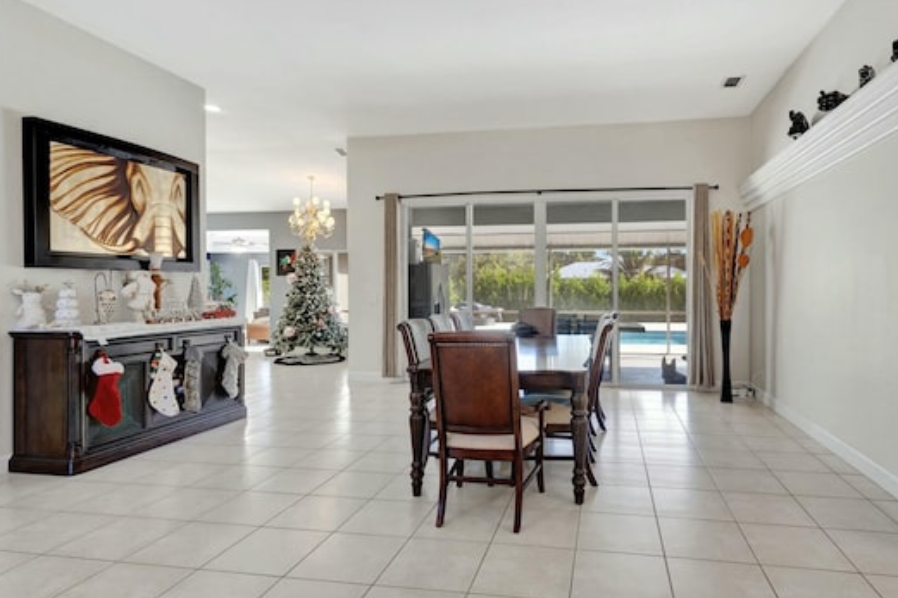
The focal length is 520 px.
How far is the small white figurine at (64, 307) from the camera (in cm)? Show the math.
Edge pixels: (68, 282), (60, 327)
Physical size ≈ 31.8 cm
Apparent size = √((68 - 60)² + (327 - 282)²) = 46 px
Distance = focal length × physical size / apparent size = 520 × 31.8 / 46 = 359.5 cm
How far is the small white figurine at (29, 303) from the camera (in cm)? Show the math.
Edge pixels: (25, 283), (24, 328)
Physical size ≈ 30.3 cm
Apparent size = √((25 - 24)² + (328 - 283)²) = 45 px
Distance = focal length × physical size / apparent size = 520 × 30.3 / 45 = 350.1 cm
